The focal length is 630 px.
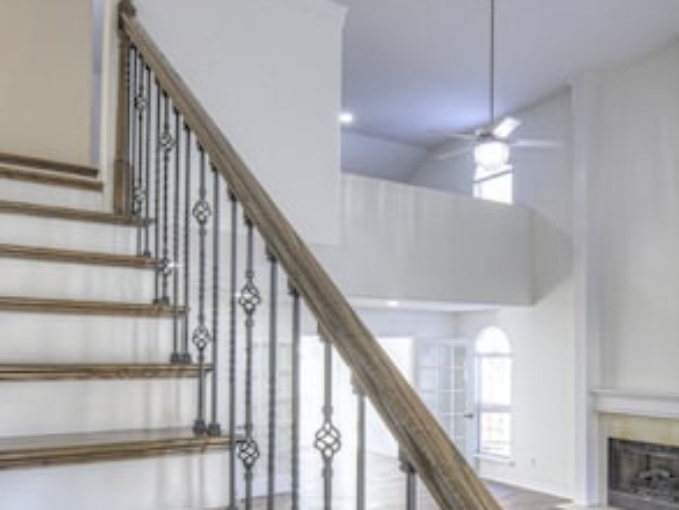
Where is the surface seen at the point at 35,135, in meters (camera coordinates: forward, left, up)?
(4.11, 1.72, 0.65)

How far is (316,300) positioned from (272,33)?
268cm

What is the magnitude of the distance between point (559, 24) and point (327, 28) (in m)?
3.15

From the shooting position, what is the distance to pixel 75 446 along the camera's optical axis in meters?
1.61

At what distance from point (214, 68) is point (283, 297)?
146cm

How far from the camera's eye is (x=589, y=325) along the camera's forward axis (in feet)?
21.0

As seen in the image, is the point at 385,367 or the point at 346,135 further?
the point at 346,135

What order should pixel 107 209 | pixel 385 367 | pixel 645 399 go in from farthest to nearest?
1. pixel 645 399
2. pixel 107 209
3. pixel 385 367

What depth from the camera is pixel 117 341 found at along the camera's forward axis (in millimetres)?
2176

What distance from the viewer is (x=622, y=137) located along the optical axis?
6.49 meters

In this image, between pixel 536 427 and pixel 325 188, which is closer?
pixel 325 188

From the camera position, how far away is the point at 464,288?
6451mm

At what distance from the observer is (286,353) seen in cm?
710

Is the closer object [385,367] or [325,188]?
[385,367]

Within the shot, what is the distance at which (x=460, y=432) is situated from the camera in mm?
7810

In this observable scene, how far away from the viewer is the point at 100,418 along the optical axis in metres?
1.90

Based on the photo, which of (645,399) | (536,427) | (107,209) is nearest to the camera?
(107,209)

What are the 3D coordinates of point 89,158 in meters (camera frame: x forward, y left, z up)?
(4.29, 1.50, 0.55)

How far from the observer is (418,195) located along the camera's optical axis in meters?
6.25

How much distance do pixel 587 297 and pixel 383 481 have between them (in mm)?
3257

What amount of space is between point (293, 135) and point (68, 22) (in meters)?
1.63

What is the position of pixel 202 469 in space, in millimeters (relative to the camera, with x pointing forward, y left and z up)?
(1712, 358, -588)

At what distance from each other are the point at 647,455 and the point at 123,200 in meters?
5.33
